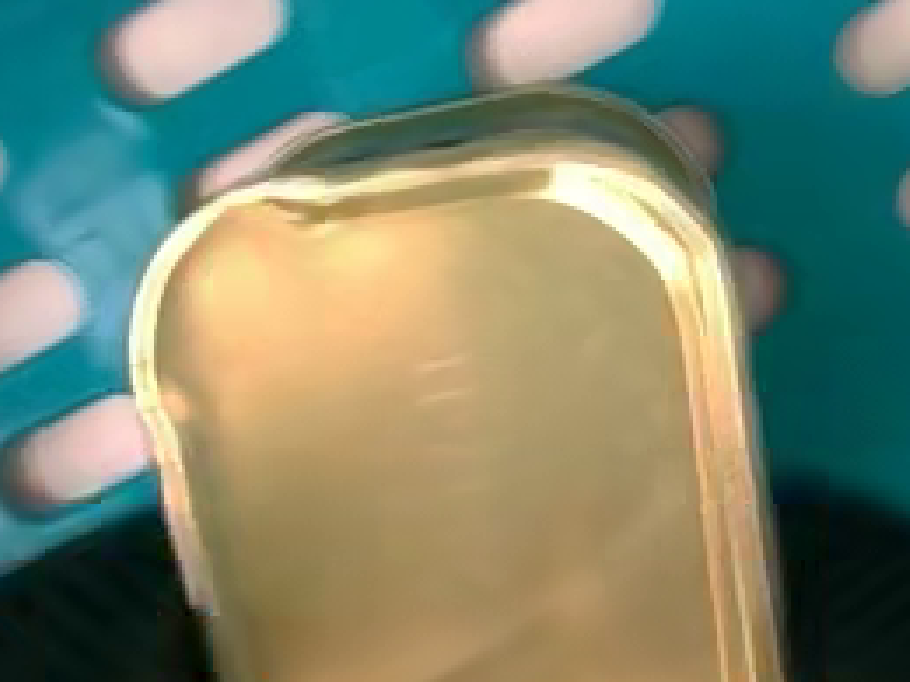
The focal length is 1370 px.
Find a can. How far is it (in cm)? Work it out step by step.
Location: (439, 361)
Edges: (219, 669), (772, 563)
Apparent span = sqrt((772 - 219)^2 + (669 - 563)^2) = 563 px
Physical span: about 4.7 cm
Depth = focal length * physical span / apparent span = 1370 * 4.7 / 563 = 11.4 cm
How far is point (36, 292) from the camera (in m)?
0.159
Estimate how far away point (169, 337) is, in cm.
10.7
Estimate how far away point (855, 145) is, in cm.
15.5
